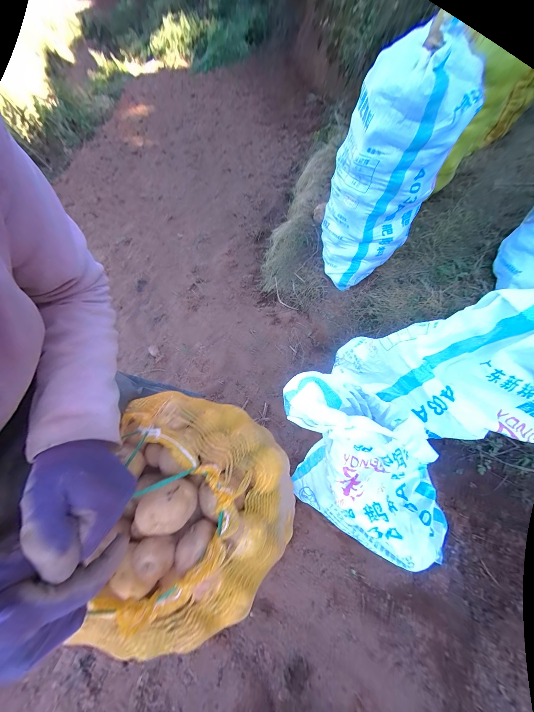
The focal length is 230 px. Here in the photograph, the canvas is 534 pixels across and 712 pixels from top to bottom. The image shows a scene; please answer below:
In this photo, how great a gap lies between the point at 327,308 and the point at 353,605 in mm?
1184

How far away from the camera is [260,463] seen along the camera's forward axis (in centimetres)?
33.1

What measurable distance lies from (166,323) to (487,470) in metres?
1.872

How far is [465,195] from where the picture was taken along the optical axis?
1.282m

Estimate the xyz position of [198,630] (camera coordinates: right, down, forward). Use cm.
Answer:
(-7.4, 29.7, 25.3)

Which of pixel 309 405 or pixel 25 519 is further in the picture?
pixel 309 405

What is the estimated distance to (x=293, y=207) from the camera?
59.42 inches

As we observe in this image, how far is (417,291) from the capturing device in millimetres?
1122

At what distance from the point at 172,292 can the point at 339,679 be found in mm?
2149

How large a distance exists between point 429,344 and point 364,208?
2.137 feet

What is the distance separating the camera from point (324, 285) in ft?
4.292

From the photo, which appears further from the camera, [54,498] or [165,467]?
[165,467]

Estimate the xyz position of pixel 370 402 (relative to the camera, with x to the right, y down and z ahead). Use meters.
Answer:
(0.302, 0.137, 0.682)

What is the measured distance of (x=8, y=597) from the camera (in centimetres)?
14.9

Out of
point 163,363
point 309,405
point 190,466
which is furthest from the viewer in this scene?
point 163,363

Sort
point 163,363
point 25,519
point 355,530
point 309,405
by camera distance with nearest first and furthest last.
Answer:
point 25,519
point 309,405
point 355,530
point 163,363

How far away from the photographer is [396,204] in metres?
0.923

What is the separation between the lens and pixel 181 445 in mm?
306

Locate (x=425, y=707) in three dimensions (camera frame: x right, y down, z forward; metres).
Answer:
(0.425, 0.943, 0.628)

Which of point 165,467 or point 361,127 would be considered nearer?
point 165,467

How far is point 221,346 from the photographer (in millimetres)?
1378

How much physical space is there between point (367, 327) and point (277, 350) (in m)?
0.489

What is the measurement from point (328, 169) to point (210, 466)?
198.1cm
